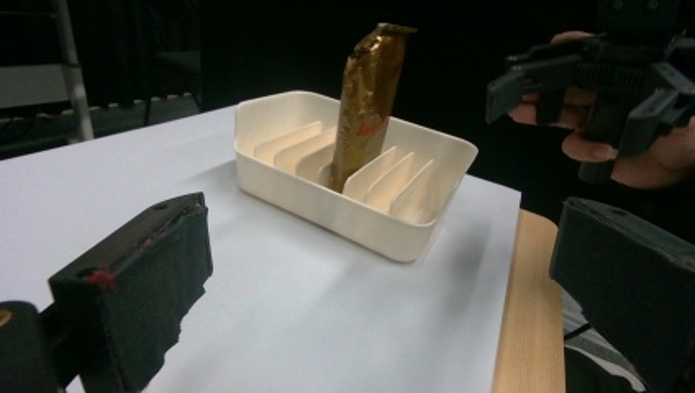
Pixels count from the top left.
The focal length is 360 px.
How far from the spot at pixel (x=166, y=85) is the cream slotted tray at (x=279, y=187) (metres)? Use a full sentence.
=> Measured point to point, the cream slotted tray at (x=279, y=187) and the spot at pixel (x=166, y=85) are 2.392 m apart.
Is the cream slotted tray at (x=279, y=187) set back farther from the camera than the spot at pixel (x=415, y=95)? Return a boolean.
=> False
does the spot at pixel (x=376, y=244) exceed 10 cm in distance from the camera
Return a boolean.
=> True
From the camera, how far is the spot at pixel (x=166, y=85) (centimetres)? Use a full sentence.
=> The spot at pixel (x=166, y=85) lies at roughly 233.4 cm from the camera.
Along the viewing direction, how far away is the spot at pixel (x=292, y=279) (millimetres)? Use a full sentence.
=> The estimated depth of the spot at pixel (x=292, y=279) from the camera is 288 mm.
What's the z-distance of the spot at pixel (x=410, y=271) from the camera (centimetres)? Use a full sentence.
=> The range from the camera to the spot at pixel (x=410, y=271) is 32.4 cm.
